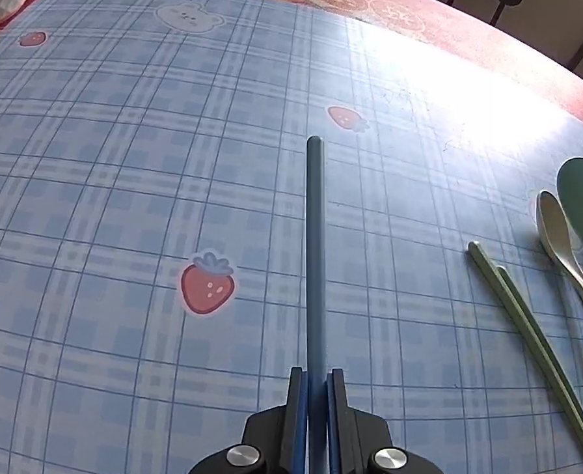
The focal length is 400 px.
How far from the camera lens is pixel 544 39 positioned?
45.19 inches

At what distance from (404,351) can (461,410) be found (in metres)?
0.043

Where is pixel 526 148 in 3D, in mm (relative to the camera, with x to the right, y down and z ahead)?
(220, -90, 327)

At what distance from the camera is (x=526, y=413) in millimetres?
176

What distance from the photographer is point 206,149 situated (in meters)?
0.222

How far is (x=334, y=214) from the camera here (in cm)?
21.8

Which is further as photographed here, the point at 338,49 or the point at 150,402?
the point at 338,49

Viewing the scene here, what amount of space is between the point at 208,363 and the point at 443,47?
42.1 centimetres

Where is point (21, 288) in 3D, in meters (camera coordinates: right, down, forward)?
(-0.124, 0.020, 0.152)

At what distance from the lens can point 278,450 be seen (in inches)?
3.12

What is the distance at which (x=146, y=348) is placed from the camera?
15.4 centimetres

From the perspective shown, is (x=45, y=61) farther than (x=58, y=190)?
Yes

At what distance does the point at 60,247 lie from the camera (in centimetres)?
16.8

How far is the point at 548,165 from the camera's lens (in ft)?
1.064

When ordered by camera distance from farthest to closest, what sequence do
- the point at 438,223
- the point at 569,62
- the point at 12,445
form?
the point at 569,62 → the point at 438,223 → the point at 12,445

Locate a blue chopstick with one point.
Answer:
(313, 260)

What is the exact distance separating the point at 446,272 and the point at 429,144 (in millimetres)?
110

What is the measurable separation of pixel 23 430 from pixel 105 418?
0.038 m
